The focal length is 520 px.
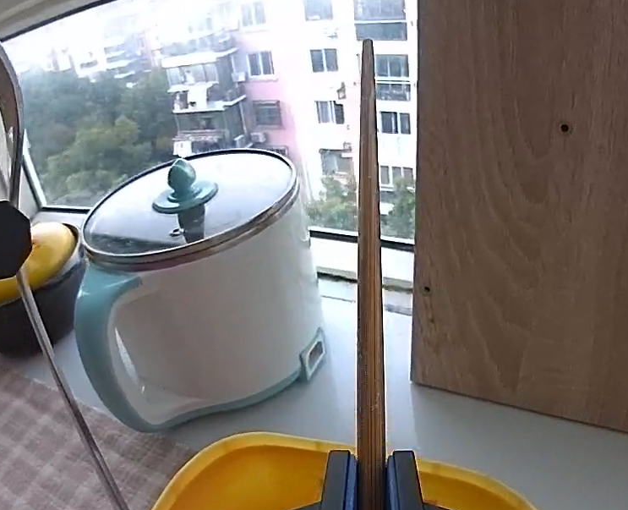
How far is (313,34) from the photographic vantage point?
0.440 metres

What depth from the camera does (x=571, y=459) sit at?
0.305m

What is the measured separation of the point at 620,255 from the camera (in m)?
0.272

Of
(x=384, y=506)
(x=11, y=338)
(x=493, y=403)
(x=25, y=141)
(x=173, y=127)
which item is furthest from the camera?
(x=25, y=141)

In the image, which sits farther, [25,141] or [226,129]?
[25,141]

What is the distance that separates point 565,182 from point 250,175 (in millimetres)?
225

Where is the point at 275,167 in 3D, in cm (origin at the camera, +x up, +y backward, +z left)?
(6.7, -39.7, 3.0)

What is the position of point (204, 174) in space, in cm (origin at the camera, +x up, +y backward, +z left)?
(6.6, -41.2, 8.9)

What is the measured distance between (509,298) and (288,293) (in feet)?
0.501

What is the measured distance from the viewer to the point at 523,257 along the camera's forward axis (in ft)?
1.007

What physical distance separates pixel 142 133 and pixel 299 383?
0.373 m

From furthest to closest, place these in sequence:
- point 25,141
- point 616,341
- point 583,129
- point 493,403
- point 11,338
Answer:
point 25,141 → point 11,338 → point 493,403 → point 616,341 → point 583,129

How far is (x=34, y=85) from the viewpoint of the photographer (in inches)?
25.05

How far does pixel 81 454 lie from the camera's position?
371 mm

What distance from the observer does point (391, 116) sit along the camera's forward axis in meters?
0.450

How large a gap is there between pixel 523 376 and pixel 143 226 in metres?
0.288

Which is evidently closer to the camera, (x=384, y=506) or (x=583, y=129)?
(x=384, y=506)

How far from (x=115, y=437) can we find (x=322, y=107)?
1.122ft

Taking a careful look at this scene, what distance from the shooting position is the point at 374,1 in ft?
1.298

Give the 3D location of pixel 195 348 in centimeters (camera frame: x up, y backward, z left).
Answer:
(-6.2, -34.7, 8.2)

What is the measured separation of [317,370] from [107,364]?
17.5 centimetres

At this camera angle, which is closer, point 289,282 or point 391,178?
point 289,282

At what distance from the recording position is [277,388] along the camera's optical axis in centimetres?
39.1
